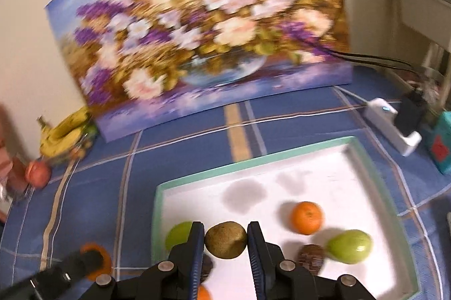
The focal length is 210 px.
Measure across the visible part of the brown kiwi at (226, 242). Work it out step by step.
Physical span ≈ 2.3 cm
Edge pixels: (226, 221), (226, 259)
Apparent span = 259 - 221 = 38 px
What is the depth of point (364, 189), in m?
0.227
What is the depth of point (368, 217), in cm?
20.6
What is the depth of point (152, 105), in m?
0.388
